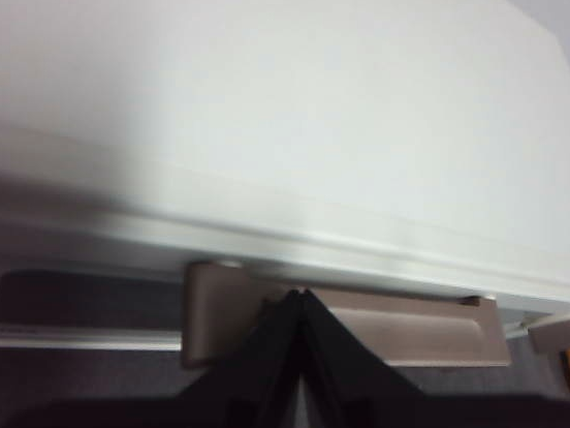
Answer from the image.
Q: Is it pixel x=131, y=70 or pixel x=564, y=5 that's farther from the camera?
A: pixel x=564, y=5
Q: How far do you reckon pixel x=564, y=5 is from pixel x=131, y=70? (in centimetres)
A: 65 centimetres
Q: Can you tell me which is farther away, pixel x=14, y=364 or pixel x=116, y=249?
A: pixel x=14, y=364
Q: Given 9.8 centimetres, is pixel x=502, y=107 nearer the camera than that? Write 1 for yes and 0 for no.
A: 0
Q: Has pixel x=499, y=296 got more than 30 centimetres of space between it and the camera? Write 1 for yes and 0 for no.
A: 0
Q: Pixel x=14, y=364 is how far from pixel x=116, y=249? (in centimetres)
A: 18 centimetres
